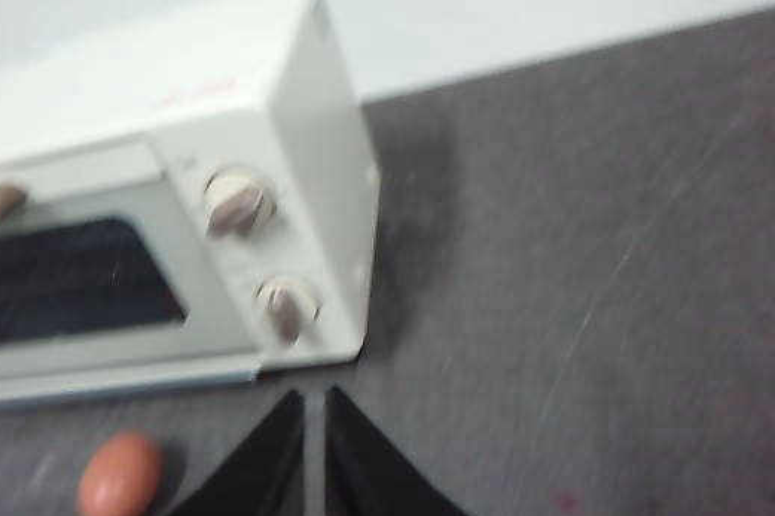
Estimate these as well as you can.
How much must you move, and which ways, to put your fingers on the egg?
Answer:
Move 106 mm to the left, 187 mm down and 201 mm forward.
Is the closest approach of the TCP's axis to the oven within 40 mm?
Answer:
No
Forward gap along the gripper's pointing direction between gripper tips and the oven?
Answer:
The oven: 239 mm.
